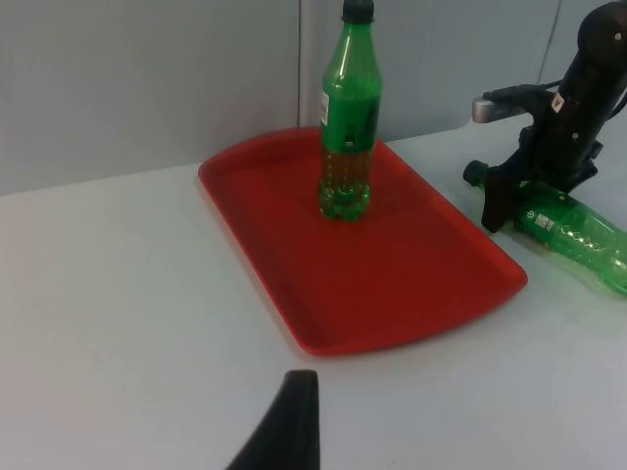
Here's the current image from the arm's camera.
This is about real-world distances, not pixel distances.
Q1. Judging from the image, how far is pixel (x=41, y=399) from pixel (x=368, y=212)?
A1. Best guess: 394 mm.

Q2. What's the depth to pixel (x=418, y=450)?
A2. Looks like 471 mm.

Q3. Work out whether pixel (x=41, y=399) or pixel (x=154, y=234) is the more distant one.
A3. I'd go with pixel (x=154, y=234).

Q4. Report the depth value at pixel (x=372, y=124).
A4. Roughly 622 mm.

